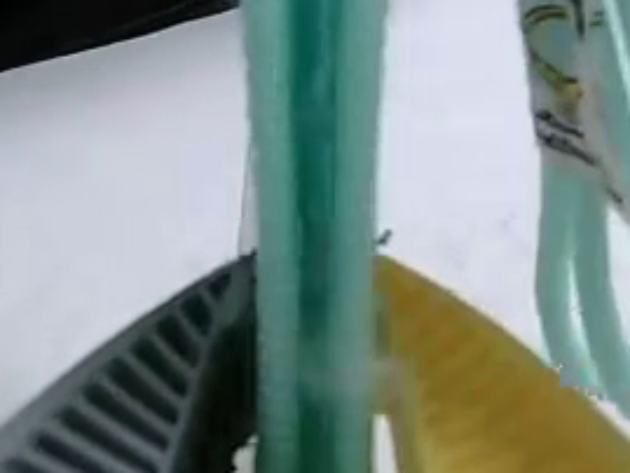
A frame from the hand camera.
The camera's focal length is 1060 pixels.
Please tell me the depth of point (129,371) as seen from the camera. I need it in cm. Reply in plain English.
Depth: 11.7 centimetres.

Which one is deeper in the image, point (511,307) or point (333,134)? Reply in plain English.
Point (511,307) is the farther one.

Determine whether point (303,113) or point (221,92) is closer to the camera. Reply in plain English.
Point (303,113) is closer.

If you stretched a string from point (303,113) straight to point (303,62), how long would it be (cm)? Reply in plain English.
Looks like 0.6 centimetres.

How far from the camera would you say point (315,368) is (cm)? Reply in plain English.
12.2 centimetres or so.

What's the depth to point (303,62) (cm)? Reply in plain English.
The camera is 11.6 centimetres from point (303,62).

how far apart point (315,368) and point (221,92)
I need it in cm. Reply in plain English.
37.5 centimetres or so.

